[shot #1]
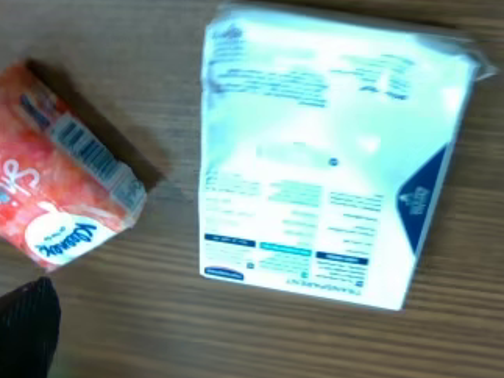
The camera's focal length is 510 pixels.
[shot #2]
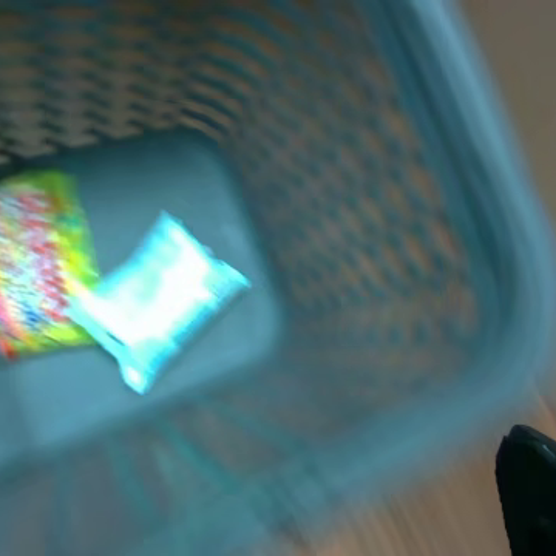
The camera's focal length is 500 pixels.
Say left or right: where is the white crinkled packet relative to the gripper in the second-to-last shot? right
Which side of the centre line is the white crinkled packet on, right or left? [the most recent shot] left
